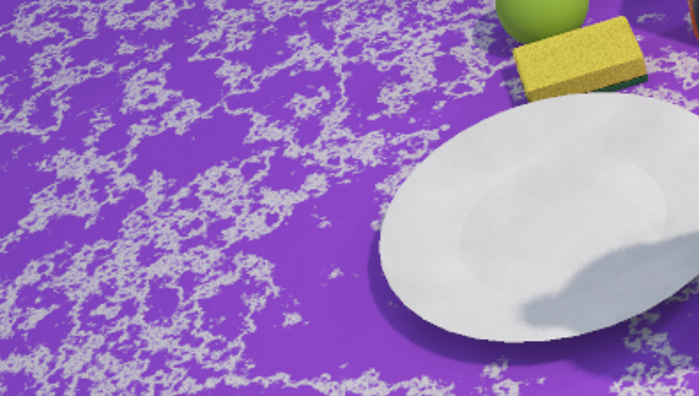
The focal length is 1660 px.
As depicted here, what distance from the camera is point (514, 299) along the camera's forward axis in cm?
112.1

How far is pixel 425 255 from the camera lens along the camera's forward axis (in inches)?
46.19

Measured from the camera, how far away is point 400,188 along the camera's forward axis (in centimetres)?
122.6

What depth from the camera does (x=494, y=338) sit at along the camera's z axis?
3.532 feet

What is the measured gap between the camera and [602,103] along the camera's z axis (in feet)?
4.056

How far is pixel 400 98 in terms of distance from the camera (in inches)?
53.14

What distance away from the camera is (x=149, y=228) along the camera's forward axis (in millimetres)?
1313
